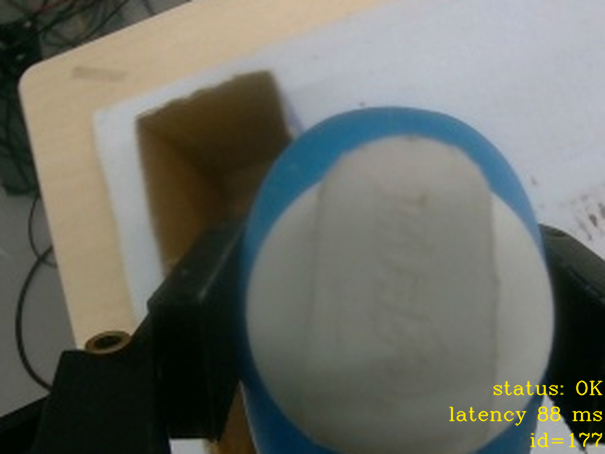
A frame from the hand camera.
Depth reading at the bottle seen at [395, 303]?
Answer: 6.6 centimetres
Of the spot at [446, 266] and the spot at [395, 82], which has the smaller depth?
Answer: the spot at [446, 266]
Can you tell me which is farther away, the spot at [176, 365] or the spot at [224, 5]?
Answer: the spot at [224, 5]
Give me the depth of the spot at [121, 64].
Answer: 53.7 centimetres
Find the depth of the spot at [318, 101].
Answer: 46.6 centimetres
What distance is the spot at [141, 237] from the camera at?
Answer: 49.7 centimetres
